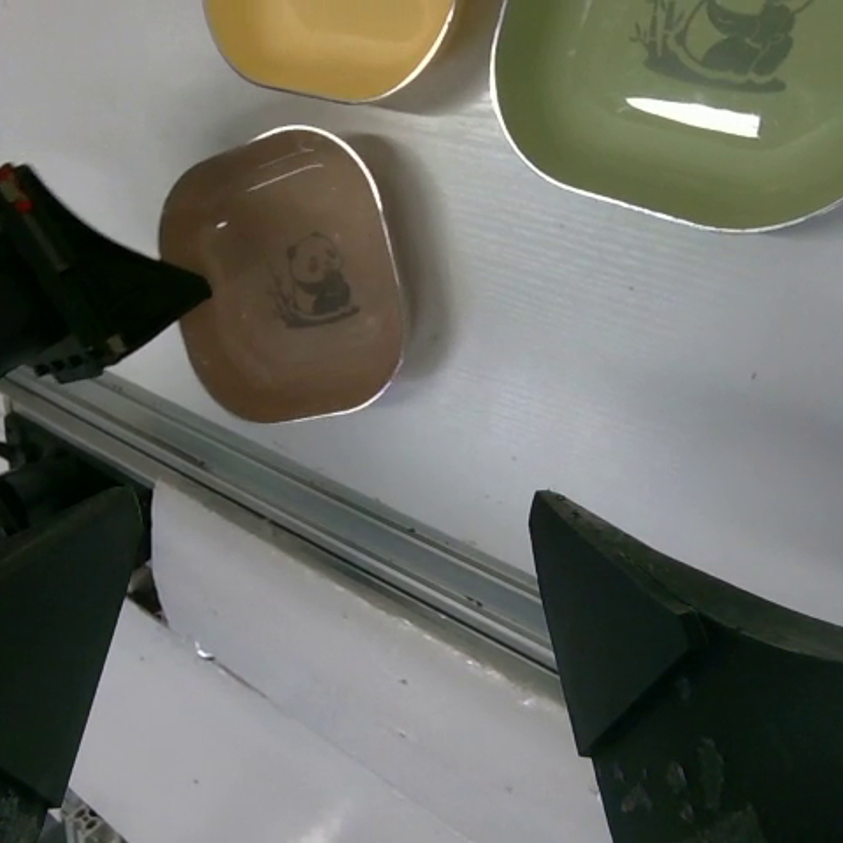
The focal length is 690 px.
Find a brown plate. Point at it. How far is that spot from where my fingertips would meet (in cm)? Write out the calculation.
Where the fingertips would meet: at (330, 505), depth: about 14.9 cm
Brown plate: at (297, 338), depth: about 40.2 cm
Ahead = object depth - fingertip depth = 40.2 - 14.9 = 25.3 cm
Right of the fingertips: about -2.9 cm
Down from the fingertips: about -6.5 cm
Straight-line distance = sqrt(ahead^2 + right^2 + down^2) = sqrt(25.3^2 + (-2.9)^2 + (-6.5)^2) = 26.3 cm
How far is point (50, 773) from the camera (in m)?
0.108
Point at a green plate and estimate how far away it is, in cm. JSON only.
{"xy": [731, 115], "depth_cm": 25.2}
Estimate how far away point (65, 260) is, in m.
0.317
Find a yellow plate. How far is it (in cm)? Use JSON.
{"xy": [348, 51], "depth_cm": 33.0}
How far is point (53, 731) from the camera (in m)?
0.109
